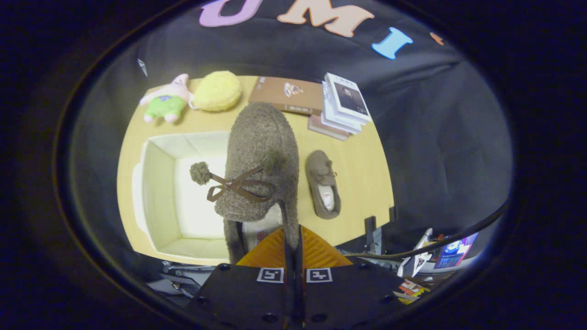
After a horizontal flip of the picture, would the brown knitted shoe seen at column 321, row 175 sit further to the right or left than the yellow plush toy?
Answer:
left
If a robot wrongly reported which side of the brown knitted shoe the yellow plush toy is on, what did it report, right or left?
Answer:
right
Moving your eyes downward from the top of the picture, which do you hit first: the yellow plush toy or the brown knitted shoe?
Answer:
the yellow plush toy
